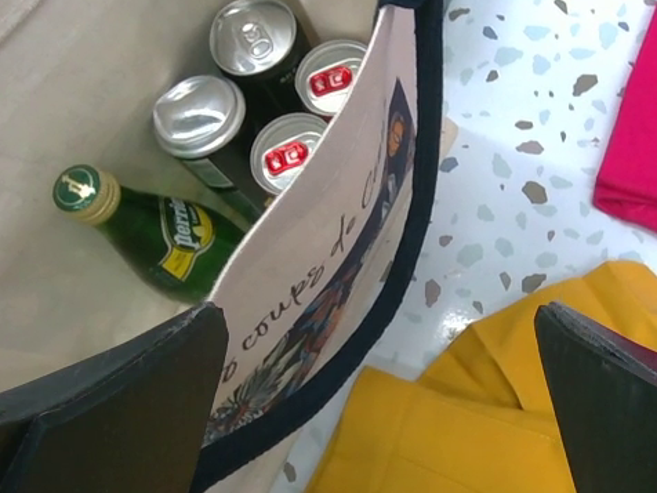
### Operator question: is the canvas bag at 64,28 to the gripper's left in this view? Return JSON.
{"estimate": true}

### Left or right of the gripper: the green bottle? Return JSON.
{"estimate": "left"}

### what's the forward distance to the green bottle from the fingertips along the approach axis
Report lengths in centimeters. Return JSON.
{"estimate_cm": 12.0}

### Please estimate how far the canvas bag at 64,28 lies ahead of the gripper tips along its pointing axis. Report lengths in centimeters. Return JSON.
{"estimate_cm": 15.7}

